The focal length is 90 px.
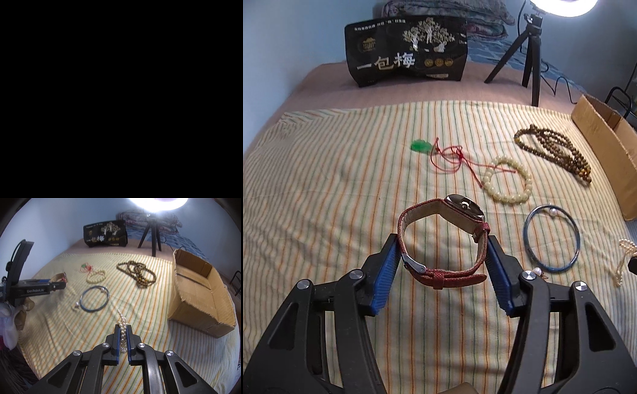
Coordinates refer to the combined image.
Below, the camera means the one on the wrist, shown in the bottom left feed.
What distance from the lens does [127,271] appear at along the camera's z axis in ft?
0.81

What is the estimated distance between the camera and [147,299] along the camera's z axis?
0.19 metres

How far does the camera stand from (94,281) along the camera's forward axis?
0.23 m

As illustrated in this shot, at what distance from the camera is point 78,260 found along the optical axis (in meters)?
0.32

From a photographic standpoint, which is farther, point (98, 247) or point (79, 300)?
point (98, 247)

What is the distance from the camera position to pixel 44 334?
147 millimetres

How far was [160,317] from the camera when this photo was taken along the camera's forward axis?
162 millimetres

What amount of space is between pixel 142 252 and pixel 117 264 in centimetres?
15.7

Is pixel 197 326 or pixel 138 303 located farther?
pixel 138 303

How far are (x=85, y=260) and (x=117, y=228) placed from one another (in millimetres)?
219

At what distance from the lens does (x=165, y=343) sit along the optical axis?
0.13m

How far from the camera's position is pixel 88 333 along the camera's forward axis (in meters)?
0.15

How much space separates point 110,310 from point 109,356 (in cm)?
11.5

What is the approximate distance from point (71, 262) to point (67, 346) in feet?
1.06

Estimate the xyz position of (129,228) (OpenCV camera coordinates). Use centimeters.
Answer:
(9.7, -90.0, 86.1)

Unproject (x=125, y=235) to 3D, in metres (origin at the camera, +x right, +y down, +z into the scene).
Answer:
(0.018, -0.314, 0.350)

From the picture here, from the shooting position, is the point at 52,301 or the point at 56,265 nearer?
the point at 52,301
